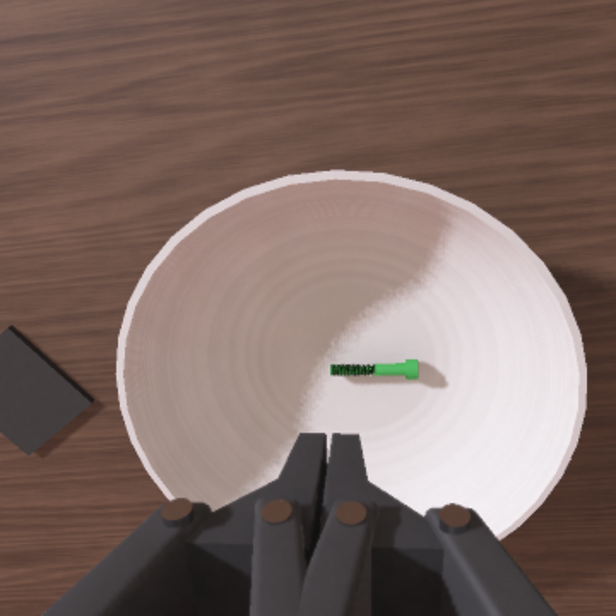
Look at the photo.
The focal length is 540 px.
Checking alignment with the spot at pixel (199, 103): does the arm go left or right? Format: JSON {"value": "left"}
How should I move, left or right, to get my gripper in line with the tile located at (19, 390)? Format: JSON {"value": "left"}
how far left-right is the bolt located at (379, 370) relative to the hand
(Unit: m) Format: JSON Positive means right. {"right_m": 0.010}
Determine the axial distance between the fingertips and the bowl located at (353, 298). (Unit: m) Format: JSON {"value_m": 0.140}
